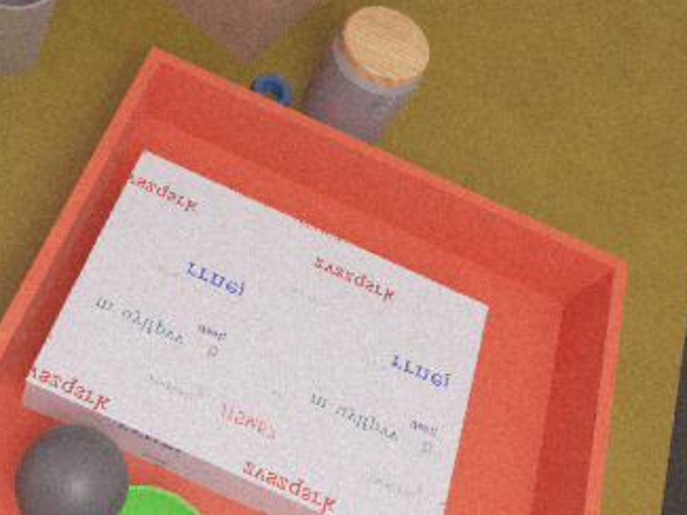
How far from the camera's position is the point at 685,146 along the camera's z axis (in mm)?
946

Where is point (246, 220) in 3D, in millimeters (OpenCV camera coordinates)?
(-70, -26, 669)

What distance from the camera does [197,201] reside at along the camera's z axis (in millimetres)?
662

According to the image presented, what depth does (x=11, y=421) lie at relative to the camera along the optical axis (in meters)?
0.608

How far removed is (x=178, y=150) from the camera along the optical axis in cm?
74.0

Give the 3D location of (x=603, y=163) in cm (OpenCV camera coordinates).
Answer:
(23.8, -8.9, 89.9)

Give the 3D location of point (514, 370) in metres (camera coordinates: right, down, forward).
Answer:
(0.131, 0.086, 0.764)

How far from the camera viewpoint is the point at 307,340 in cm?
64.7

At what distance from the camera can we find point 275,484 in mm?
599

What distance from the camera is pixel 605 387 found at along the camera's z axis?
697mm

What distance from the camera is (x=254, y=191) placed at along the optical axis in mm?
749

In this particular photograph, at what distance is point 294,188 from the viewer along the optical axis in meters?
0.764
